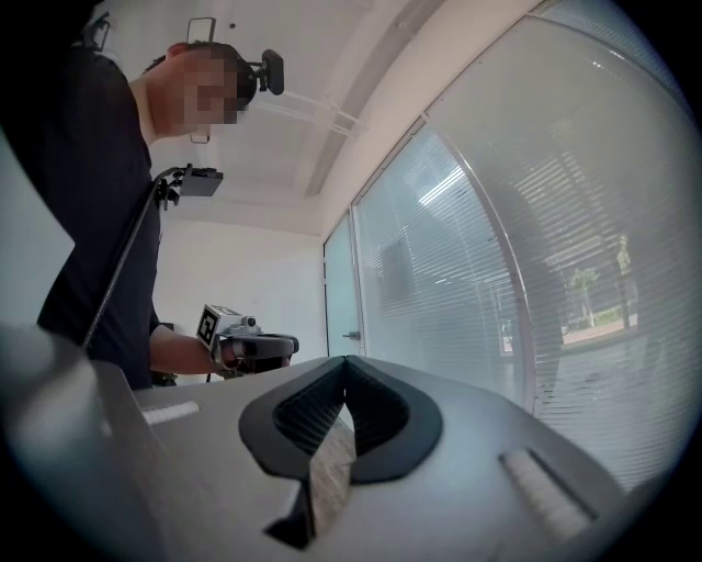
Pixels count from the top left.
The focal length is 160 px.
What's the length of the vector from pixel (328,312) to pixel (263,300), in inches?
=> ~29.0 in.
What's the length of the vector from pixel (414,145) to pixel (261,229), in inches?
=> ~76.0 in.
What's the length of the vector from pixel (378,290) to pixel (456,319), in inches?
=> ~21.3 in.
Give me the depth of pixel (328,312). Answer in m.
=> ~1.800 m.
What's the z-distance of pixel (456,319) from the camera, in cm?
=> ~59.0 cm.
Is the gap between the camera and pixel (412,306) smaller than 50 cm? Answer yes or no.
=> No.
